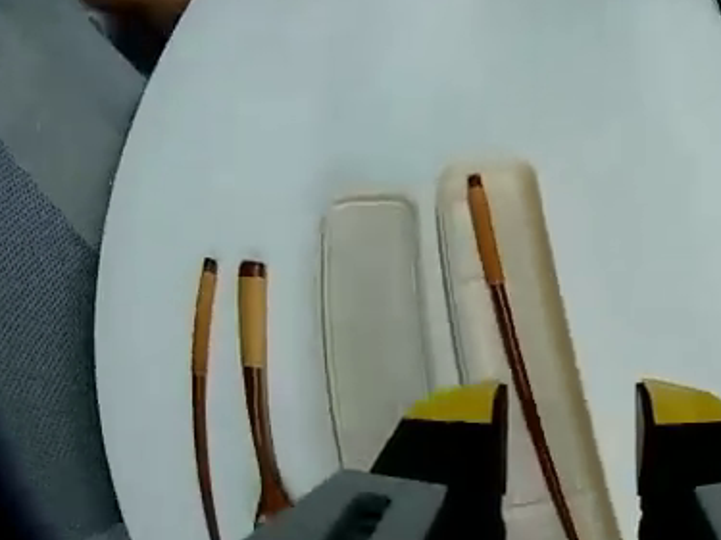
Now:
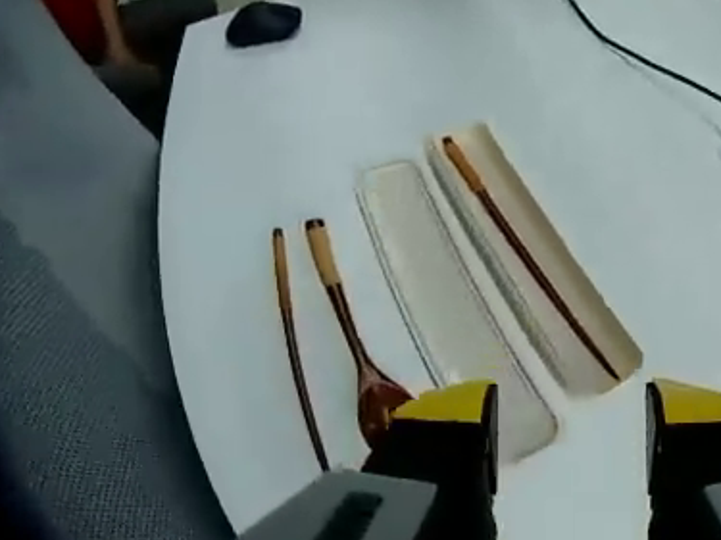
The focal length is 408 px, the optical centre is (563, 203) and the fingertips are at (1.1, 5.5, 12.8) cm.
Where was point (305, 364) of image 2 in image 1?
[212, 459]
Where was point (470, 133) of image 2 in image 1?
[514, 175]
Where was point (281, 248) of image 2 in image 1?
[209, 289]
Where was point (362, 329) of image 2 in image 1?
[277, 440]
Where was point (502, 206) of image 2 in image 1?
[517, 310]
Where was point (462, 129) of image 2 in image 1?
[505, 165]
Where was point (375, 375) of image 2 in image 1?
[283, 507]
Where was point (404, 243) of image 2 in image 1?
[360, 334]
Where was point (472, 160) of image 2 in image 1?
[498, 223]
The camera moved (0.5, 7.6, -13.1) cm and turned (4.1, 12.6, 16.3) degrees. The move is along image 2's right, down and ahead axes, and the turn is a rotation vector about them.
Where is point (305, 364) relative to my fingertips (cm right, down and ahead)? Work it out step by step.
Same point in image 1: (212, 459)
Lens distortion: too large to triangulate
Estimated depth ≈ 20.1 cm
Right of the camera ≈ -16.0 cm
Down from the camera ≈ 10.0 cm
Offset = (right, down, depth) - fingertips = (-16.0, 10.0, 20.1) - (1.1, 5.5, 12.8) = (-17.1, 4.5, 7.3) cm
Between the fingers? no
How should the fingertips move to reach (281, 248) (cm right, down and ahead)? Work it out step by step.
Same point in image 1: (209, 289)
Lens distortion: too large to triangulate
Estimated depth ≈ 23.4 cm
Right of the camera ≈ -19.8 cm
Down from the camera ≈ 3.2 cm
Offset = (right, down, depth) - fingertips = (-19.8, 3.2, 23.4) - (1.1, 5.5, 12.8) = (-20.9, -2.3, 10.6) cm
Between the fingers? no
